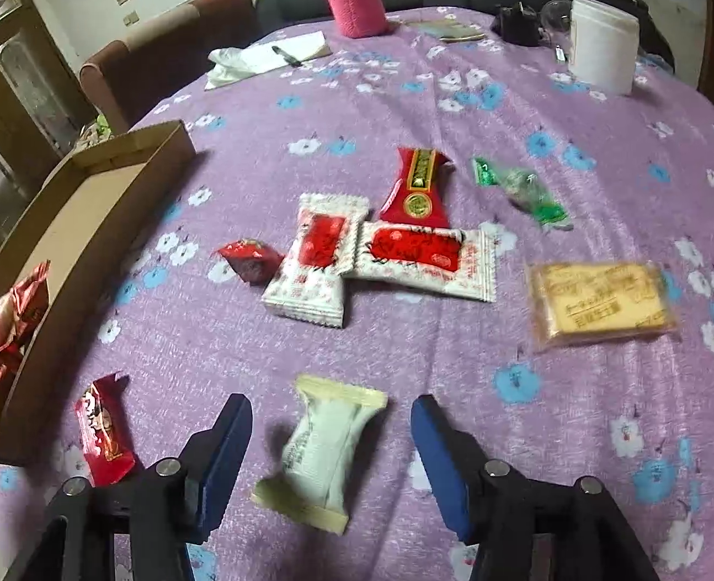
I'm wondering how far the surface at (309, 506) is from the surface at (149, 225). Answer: 22.9 centimeters
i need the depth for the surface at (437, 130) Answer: 22.3 centimeters
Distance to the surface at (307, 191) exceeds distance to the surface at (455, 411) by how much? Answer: 8.6 centimeters
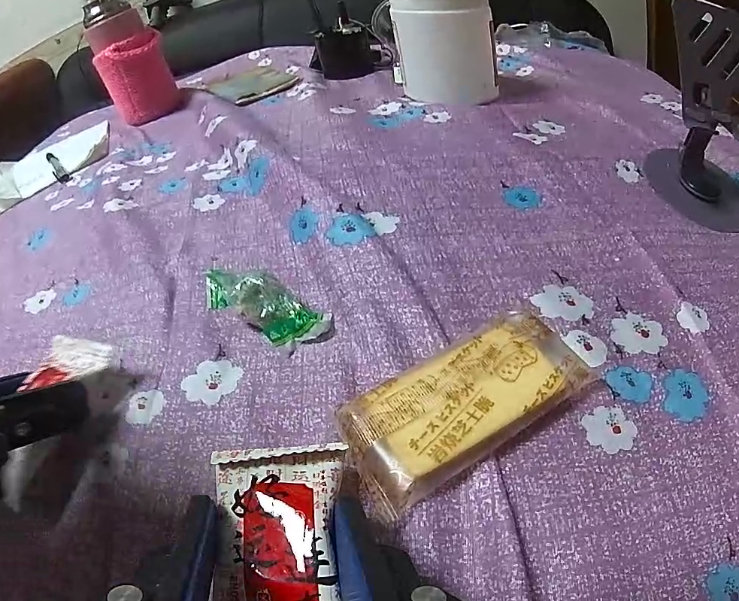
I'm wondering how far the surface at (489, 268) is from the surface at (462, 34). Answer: 23.0 centimeters
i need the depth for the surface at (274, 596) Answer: 9.0 centimeters
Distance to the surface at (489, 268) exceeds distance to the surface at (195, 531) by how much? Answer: 12.0 centimeters
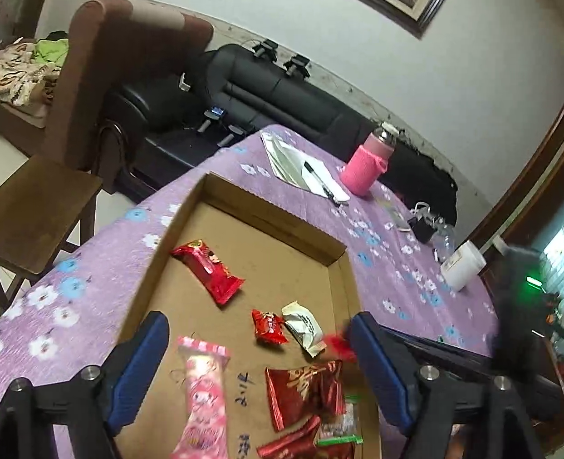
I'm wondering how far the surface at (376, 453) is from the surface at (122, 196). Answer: 145.0 centimeters
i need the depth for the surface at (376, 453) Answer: 16.1 centimeters
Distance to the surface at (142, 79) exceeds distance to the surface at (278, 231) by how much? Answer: 78.5 centimeters
